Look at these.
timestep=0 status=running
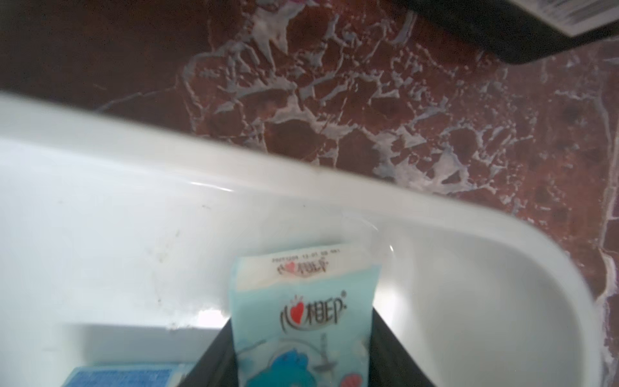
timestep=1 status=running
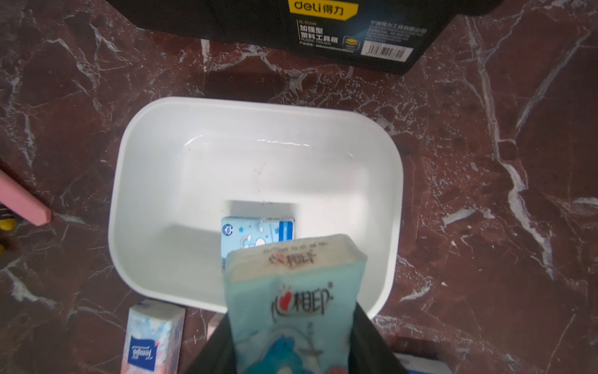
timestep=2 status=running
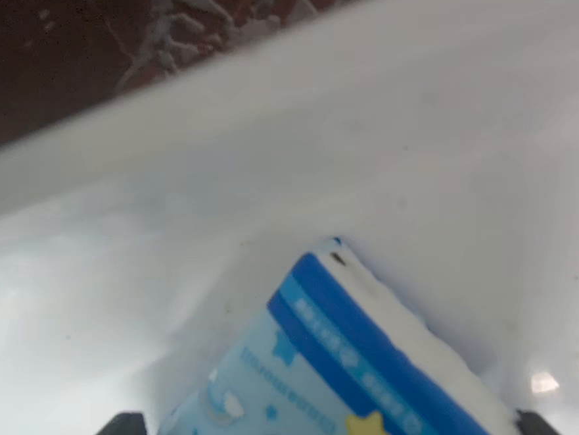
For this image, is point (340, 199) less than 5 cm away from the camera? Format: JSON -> {"result": false}
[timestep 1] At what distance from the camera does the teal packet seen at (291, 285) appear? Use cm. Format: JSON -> {"result_cm": 6.6}
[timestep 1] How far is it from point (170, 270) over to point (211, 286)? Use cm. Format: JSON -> {"result_cm": 4.9}
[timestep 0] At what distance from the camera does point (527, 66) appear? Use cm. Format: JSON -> {"result_cm": 11.0}
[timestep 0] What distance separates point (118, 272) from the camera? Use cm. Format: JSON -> {"result_cm": 9.3}
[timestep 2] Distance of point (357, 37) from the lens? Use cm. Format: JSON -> {"result_cm": 9.5}
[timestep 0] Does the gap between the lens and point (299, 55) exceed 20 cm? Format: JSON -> {"result": false}
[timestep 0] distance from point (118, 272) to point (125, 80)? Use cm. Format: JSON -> {"result_cm": 7.4}
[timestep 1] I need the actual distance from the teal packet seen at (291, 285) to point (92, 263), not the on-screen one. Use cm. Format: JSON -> {"result_cm": 32.3}
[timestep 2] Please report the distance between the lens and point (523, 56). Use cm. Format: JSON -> {"result_cm": 8.9}
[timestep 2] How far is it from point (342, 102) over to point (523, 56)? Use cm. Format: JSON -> {"result_cm": 4.0}
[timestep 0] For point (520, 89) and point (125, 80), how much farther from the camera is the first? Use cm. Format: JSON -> {"result_cm": 2.5}
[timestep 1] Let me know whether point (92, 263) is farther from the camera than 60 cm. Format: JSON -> {"result": false}
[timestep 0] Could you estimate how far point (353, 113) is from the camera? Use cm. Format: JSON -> {"result_cm": 10.2}
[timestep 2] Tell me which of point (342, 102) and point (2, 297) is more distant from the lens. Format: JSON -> {"result": "point (2, 297)"}
